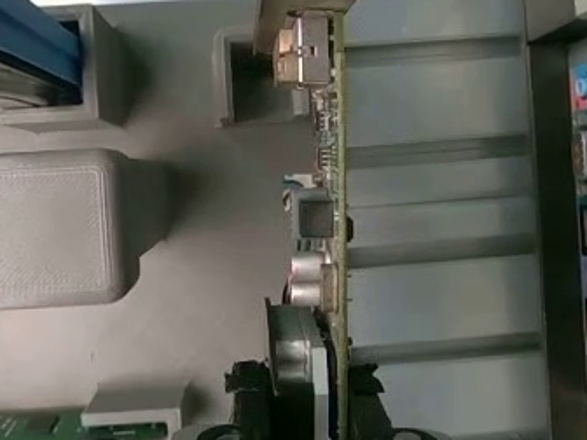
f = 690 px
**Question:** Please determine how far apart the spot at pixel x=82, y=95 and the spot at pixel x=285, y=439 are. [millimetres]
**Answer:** The direct distance between the spot at pixel x=82, y=95 and the spot at pixel x=285, y=439 works out to 141 millimeters.

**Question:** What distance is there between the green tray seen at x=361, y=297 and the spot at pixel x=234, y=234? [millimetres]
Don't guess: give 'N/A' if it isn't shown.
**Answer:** N/A

